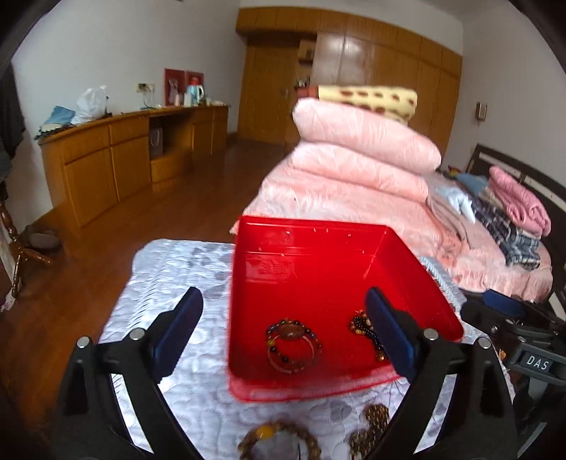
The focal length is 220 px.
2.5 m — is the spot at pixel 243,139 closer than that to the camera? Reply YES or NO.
NO
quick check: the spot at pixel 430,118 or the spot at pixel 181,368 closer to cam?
the spot at pixel 181,368
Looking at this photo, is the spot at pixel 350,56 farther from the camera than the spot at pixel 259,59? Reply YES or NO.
NO
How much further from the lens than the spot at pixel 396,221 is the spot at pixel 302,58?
1.89 m
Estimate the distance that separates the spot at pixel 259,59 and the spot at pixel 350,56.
1.64 m
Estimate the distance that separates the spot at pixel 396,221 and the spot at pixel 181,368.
0.73 m
